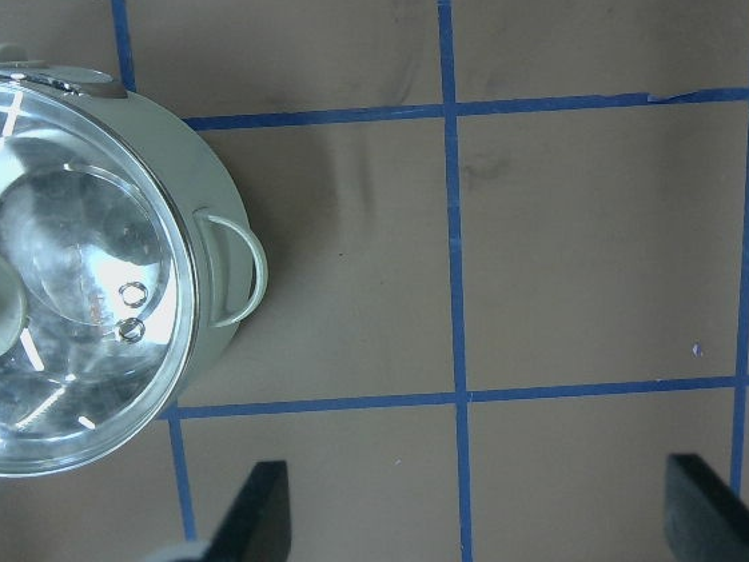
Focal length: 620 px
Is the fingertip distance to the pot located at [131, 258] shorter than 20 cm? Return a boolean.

False

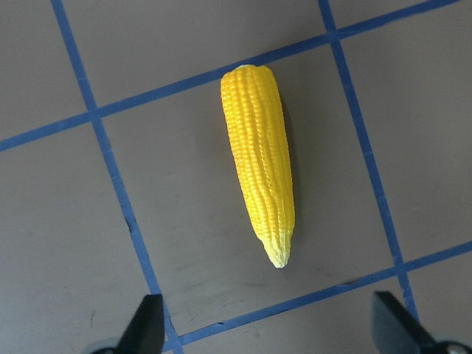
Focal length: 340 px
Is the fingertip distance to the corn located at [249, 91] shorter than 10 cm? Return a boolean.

False

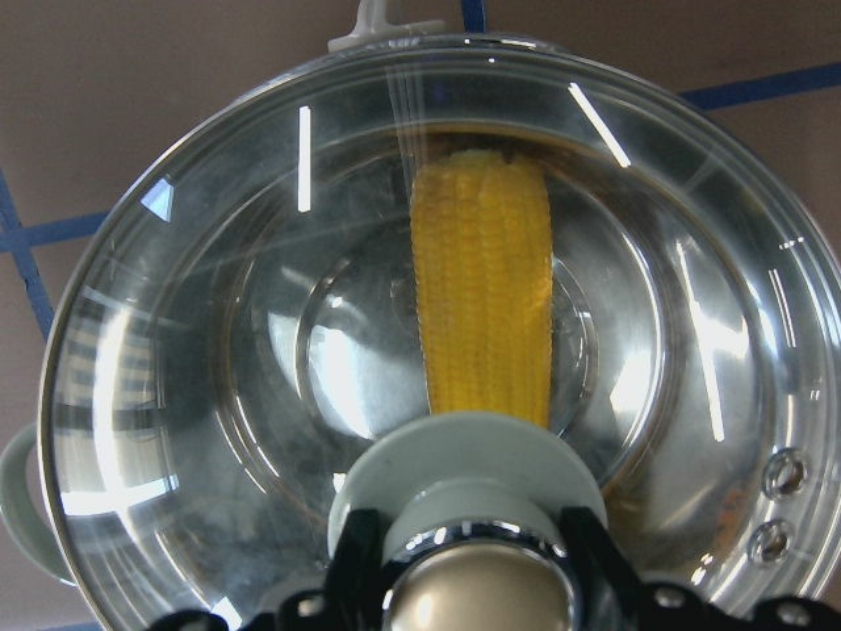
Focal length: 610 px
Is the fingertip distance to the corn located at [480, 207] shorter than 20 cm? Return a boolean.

True

